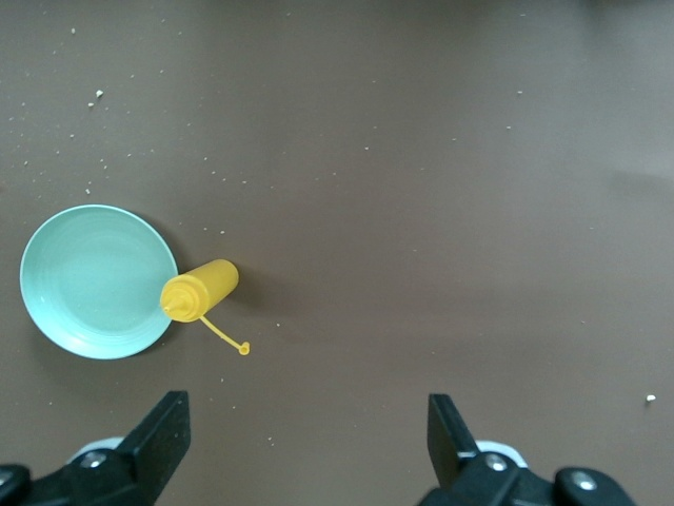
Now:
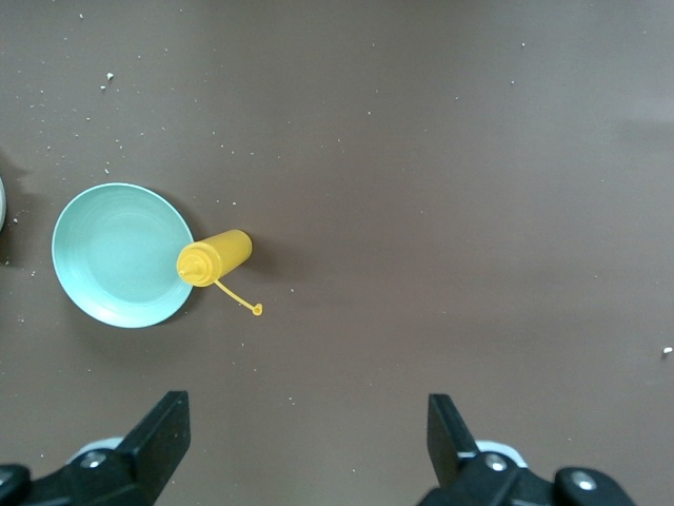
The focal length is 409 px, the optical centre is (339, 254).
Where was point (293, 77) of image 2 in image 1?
[291, 108]
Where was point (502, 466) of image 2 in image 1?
on the gripper
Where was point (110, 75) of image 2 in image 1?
[99, 93]
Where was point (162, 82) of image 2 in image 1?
[155, 104]
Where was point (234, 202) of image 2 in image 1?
[222, 231]
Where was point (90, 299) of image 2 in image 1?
[58, 327]
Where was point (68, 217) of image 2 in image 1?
[42, 238]
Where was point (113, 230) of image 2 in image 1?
[90, 253]
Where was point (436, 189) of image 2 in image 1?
[430, 228]
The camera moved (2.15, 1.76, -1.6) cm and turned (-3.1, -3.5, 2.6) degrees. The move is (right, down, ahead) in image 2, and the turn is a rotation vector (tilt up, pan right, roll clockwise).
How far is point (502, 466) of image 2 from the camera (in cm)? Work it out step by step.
Same point in image 1: it moves with the camera, so can't triangulate
Estimated depth ≈ 10.1 cm
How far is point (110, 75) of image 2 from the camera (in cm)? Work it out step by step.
Same point in image 1: (99, 93)
Lens distortion: small
With the camera's turn undone = (99, 93) rotated by (3.1, 3.5, -2.6) degrees = (119, 83)
Disparity in x = 119 - 110 = 9 px, too small to triangulate
Estimated depth ≈ 52.8 cm
